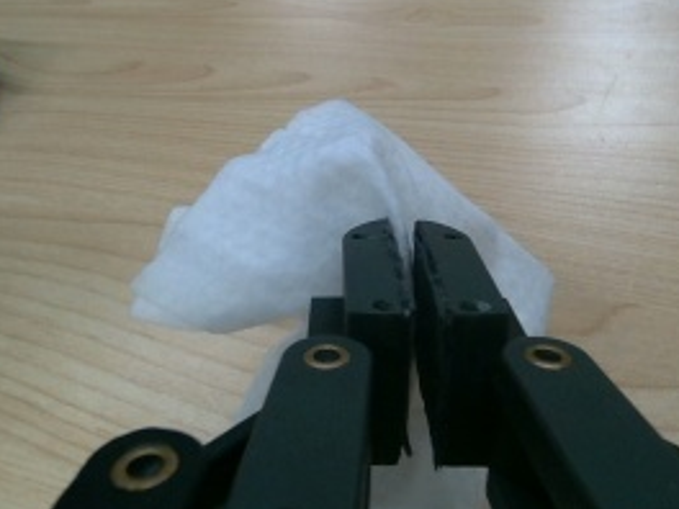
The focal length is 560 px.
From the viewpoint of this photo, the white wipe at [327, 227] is 4.2in away.
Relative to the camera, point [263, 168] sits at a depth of 4.4in.
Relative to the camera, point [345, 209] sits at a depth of 4.1in.
